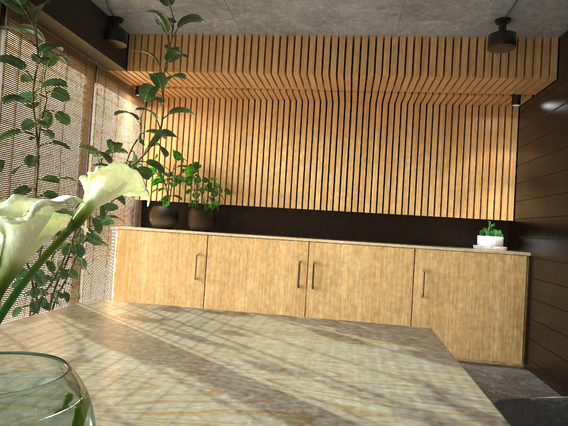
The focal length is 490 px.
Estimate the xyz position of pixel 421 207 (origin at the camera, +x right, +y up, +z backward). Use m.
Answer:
(1.76, 0.07, -6.29)

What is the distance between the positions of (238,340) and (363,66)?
159 inches

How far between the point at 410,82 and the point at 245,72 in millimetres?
1840

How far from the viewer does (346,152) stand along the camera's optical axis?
640 centimetres

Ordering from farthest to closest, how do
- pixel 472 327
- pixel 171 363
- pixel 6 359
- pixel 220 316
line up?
pixel 472 327 > pixel 220 316 > pixel 171 363 > pixel 6 359

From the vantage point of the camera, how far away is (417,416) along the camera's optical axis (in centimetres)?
126

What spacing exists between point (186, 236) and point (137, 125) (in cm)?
175

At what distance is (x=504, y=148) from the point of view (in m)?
6.15

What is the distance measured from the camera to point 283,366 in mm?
1633

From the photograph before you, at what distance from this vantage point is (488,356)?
18.0ft

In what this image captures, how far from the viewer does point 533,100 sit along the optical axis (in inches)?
222

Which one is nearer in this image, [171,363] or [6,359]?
[6,359]

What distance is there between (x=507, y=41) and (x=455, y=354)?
3.33 metres

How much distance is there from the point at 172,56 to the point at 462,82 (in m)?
3.14

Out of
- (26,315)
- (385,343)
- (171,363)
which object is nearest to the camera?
(171,363)

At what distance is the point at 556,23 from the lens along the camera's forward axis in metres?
4.70

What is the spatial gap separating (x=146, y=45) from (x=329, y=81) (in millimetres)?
2130

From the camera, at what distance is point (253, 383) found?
57.0 inches

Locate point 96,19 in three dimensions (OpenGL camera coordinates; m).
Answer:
(-1.88, 1.95, -4.95)

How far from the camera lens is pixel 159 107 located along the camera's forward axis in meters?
6.76

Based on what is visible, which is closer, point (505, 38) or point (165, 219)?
point (505, 38)

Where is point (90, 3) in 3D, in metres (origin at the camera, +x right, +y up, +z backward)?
(-1.90, 2.05, -4.81)

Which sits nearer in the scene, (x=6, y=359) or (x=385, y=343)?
(x=6, y=359)
